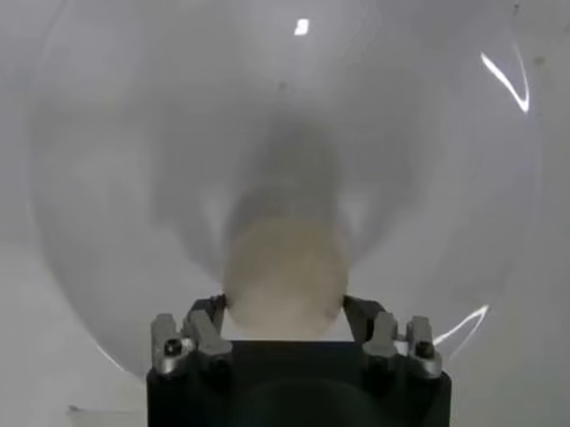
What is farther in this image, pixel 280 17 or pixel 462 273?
pixel 462 273

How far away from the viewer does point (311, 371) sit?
14.7 cm

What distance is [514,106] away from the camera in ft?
0.90

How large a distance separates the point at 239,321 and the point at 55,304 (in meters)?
0.11

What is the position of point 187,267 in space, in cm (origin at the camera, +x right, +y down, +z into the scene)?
(-6.1, 3.4, 23.5)

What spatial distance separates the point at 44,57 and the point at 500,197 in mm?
306

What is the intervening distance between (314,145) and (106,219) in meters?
0.14

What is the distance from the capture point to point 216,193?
9.31 inches

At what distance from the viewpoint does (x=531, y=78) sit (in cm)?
28.6

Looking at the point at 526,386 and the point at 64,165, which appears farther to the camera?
the point at 526,386

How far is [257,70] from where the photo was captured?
0.777 feet

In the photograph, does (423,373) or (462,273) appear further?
(462,273)

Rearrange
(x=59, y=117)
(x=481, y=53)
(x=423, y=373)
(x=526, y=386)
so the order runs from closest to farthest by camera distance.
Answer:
(x=423, y=373), (x=59, y=117), (x=481, y=53), (x=526, y=386)

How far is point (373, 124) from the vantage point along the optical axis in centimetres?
25.8

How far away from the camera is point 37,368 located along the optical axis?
0.735 feet

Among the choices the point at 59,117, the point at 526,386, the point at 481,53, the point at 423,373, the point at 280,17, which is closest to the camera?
the point at 423,373

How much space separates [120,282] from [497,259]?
263 millimetres

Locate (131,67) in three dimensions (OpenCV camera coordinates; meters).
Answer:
(-0.089, -0.084, 0.216)

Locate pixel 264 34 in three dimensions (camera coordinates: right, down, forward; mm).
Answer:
(-13, -111, 235)

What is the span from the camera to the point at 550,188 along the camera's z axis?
0.30m

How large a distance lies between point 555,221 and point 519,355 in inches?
4.28

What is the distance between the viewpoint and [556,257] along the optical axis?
305mm
